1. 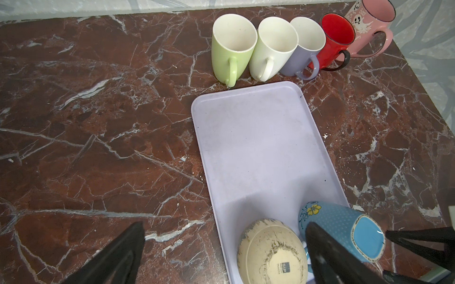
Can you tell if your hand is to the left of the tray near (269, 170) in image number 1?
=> yep
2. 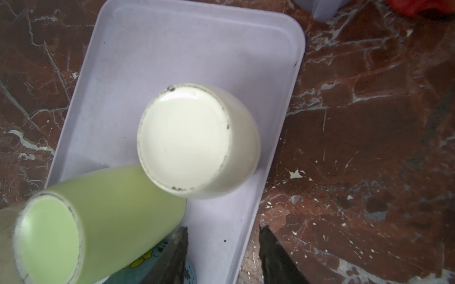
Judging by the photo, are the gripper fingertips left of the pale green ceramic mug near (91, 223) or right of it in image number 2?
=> right
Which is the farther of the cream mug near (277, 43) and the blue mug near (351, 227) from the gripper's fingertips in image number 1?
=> the cream mug
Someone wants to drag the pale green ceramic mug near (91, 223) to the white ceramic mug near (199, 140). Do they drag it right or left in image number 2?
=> right
